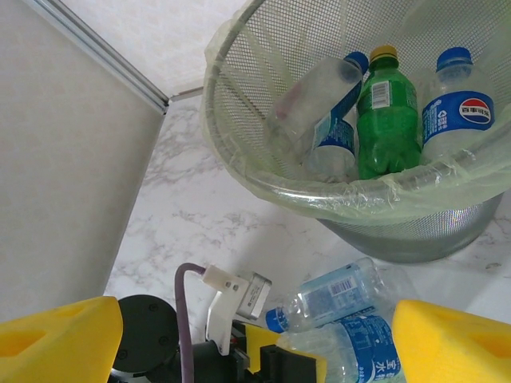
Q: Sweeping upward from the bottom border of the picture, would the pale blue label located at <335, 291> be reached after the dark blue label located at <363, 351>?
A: yes
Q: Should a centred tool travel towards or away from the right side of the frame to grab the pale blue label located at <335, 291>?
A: towards
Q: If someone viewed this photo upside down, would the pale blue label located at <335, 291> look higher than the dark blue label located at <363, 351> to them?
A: no
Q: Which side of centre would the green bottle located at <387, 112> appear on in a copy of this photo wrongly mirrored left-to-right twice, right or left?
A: right
